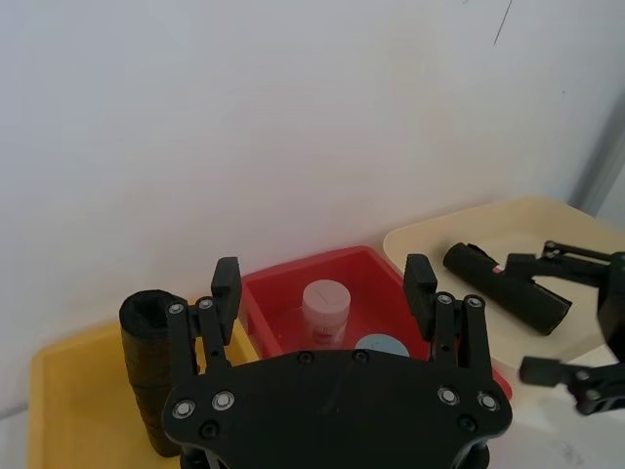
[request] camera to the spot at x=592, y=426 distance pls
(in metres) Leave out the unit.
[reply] 0.412
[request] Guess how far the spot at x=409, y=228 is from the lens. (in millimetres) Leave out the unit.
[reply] 560
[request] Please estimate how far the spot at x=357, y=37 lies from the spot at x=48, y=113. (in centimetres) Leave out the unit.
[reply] 27.0
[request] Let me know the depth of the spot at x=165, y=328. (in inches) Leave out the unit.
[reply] 10.3
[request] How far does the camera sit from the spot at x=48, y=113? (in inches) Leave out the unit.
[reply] 10.1
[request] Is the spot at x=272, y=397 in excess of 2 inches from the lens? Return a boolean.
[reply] True
